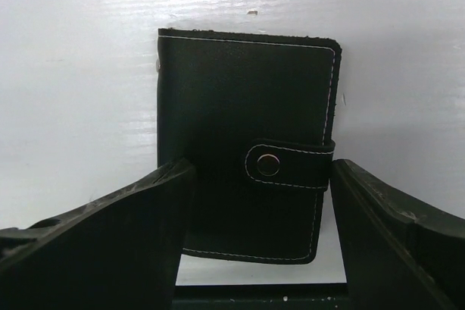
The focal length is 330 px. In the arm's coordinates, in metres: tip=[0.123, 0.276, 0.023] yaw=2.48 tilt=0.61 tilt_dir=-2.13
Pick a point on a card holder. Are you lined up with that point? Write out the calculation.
Card holder: pixel (248, 84)
Where the gripper would land, going straight down: (261, 166)
Gap right in the image ≈ -0.005 m
Gap up in the image ≈ 0.038 m
Image right, in the arm's axes = (cos(yaw), sin(yaw)) = (cos(2.48), sin(2.48)) = (-0.789, 0.614)
Image up, in the arm's axes = (-sin(yaw), cos(yaw)) = (-0.614, -0.789)
Move = gap right · image right + gap up · image up = -0.005 · (-0.789, 0.614) + 0.038 · (-0.614, -0.789) = (-0.019, -0.033) m
Goal = tip + move = (0.123, 0.276) + (-0.019, -0.033) = (0.104, 0.243) m
Length of the move = √((-0.019)² + (-0.033)²) = 0.038 m
Lined up (within 0.02 m)? 0.038 ≥ 0.02, so no
